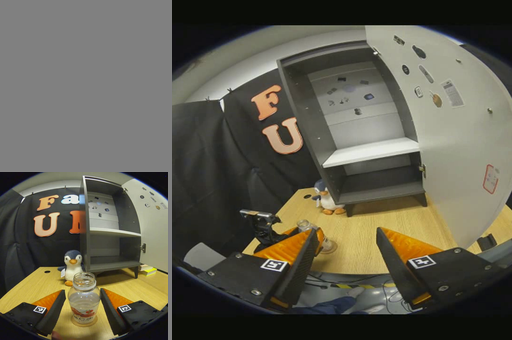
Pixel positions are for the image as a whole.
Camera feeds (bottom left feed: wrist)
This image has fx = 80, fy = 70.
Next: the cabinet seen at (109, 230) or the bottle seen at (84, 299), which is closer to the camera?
bottle
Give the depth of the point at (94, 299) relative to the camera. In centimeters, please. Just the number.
11.0
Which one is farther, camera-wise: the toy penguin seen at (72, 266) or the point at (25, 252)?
point at (25, 252)
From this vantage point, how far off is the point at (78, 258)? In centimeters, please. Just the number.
39.9
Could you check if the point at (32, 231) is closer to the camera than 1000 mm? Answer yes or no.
Yes
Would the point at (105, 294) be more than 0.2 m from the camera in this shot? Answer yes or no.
No
